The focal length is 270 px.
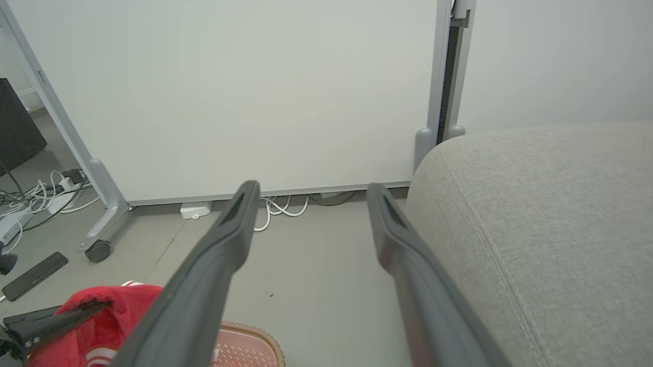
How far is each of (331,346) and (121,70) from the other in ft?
2.546

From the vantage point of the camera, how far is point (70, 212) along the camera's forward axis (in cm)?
97.0

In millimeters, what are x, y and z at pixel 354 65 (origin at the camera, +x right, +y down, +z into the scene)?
(61, -267, 604)

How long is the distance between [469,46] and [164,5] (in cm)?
65.8

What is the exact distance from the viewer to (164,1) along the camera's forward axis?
1.746ft

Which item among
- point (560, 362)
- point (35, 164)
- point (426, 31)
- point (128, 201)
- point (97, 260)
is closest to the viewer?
point (560, 362)

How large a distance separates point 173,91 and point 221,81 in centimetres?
13.0

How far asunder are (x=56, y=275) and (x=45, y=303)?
10.0 cm

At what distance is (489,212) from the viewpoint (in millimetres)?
283

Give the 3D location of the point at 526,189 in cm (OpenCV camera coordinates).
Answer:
(20.9, 0.6, 28.6)

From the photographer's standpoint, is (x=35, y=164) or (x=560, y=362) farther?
(x=35, y=164)

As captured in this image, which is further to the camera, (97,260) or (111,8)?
(97,260)

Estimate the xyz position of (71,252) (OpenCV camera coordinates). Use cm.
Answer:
(-79.6, 21.7, 78.7)

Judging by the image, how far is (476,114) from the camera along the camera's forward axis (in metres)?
0.669

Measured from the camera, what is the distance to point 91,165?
761 millimetres

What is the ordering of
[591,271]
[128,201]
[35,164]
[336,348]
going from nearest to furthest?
1. [591,271]
2. [336,348]
3. [128,201]
4. [35,164]

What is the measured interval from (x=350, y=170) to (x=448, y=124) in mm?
278

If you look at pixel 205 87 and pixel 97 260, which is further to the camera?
pixel 97 260

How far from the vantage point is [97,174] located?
30.47 inches

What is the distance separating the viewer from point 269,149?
73.0 cm

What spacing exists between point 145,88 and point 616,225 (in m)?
0.851

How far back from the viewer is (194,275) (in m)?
0.066

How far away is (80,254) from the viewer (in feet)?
2.541
